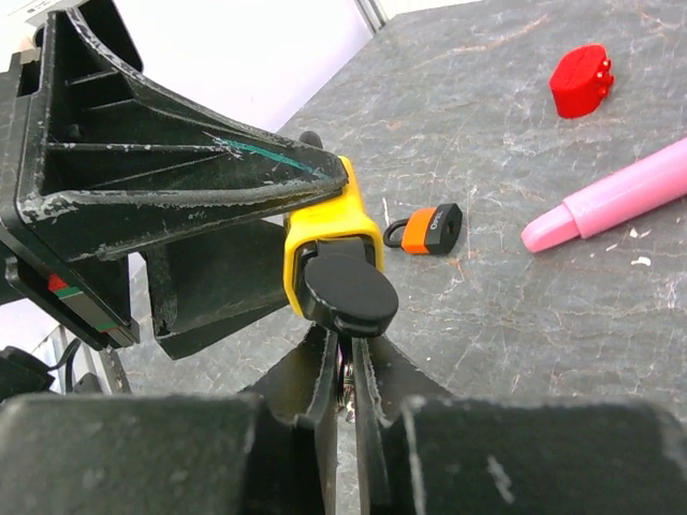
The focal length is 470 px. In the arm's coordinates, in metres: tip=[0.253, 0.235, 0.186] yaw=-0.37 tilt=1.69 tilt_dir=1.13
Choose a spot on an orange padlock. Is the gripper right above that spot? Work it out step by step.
Orange padlock: at (429, 229)
Where the gripper would land: (347, 312)
Gap right in the picture ≈ -0.005 m, after correcting for the viewing angle (in raw pixels, the point is right of the landing spot)
Gap up in the picture ≈ 0.204 m
Picture right, in the arm's axes = (cos(yaw), sin(yaw)) = (cos(-0.37), sin(-0.37)) = (0.932, -0.362)
Picture up, in the arm's axes = (-sin(yaw), cos(yaw)) = (0.362, 0.932)
Move = gap right * picture right + gap up * picture up = -0.005 * (0.932, -0.362) + 0.204 * (0.362, 0.932) = (0.069, 0.192) m
New position = tip + move = (0.253, 0.235) + (0.069, 0.192) = (0.322, 0.427) m
Length of the move = sqrt(0.069^2 + 0.192^2) = 0.204 m
Lined up (within 0.02 m)? 0.204 >= 0.02, so no
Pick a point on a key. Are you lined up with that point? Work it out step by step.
Key: at (349, 292)
Where the gripper would land: (347, 312)
Gap right in the picture ≈ 0.016 m
Gap up in the picture ≈ -0.020 m, after correcting for the viewing angle (in raw pixels, the point is above the landing spot)
Picture right, in the arm's axes = (cos(yaw), sin(yaw)) = (cos(-0.37), sin(-0.37)) = (0.932, -0.362)
Picture up, in the arm's axes = (-sin(yaw), cos(yaw)) = (0.362, 0.932)
Move = gap right * picture right + gap up * picture up = 0.016 * (0.932, -0.362) + (-0.020) * (0.362, 0.932) = (0.008, -0.024) m
New position = tip + move = (0.253, 0.235) + (0.008, -0.024) = (0.261, 0.211) m
Length of the move = sqrt(0.008^2 + (-0.024)^2) = 0.025 m
Lined up (within 0.02 m)? 0.025 >= 0.02, so no
